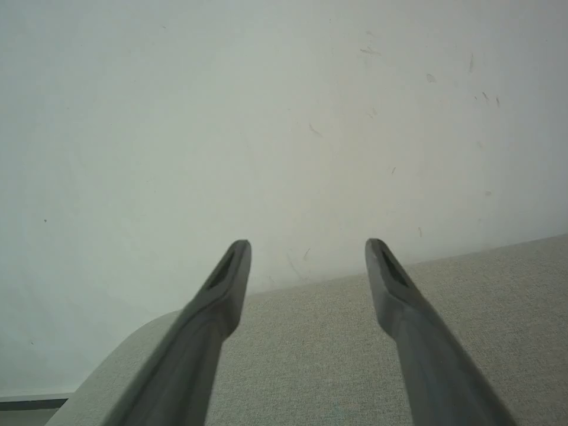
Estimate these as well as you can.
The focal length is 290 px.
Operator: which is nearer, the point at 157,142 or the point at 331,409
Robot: point at 331,409
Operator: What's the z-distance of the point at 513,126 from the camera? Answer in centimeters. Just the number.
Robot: 41
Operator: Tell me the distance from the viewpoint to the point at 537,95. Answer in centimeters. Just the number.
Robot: 39
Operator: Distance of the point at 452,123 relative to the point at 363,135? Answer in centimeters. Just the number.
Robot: 14
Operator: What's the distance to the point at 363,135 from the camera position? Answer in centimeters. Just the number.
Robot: 46
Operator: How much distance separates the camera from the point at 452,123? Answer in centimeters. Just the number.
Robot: 43
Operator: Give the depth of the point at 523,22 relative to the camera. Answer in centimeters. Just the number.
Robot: 36
